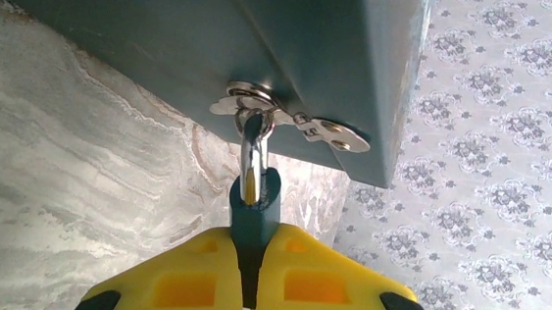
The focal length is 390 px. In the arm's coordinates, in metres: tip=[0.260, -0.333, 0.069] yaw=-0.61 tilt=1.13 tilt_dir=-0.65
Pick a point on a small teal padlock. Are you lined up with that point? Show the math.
Small teal padlock: at (255, 210)
Spot straight below the gripper: (85, 190)
Gap right in the picture: about -0.004 m
Gap up in the picture: about 0.018 m, after correcting for the viewing angle (in raw pixels, the point is below the landing spot)
Picture right, in the arm's axes = (cos(yaw), sin(yaw)) = (cos(-0.61), sin(-0.61)) = (0.820, -0.573)
Picture up, in the arm's axes = (-sin(yaw), cos(yaw)) = (0.573, 0.820)
Move = gap right * picture right + gap up * picture up = -0.004 * (0.820, -0.573) + 0.018 * (0.573, 0.820) = (0.007, 0.017) m
New position = tip + move = (0.260, -0.333) + (0.007, 0.017) = (0.267, -0.316) m
Length of the move = sqrt(0.007^2 + 0.017^2) = 0.018 m
Lined up (within 0.02 m)? 0.018 < 0.02, so yes
